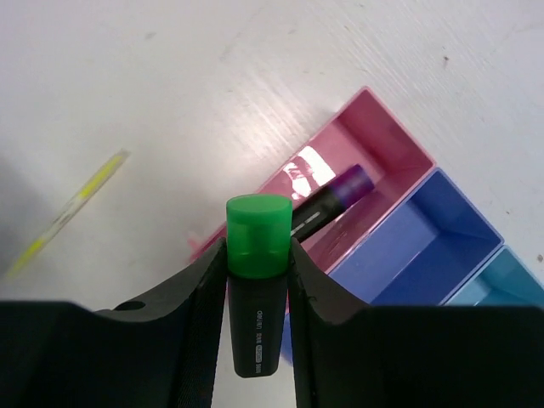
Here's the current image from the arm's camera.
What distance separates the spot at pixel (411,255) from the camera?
Approximately 30.4 cm.
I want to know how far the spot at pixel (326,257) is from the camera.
Approximately 24.9 cm.
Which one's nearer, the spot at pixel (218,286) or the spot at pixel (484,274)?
The spot at pixel (218,286).
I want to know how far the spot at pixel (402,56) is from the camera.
Approximately 29.7 cm.
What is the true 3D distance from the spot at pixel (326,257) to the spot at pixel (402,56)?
Approximately 19.5 cm.
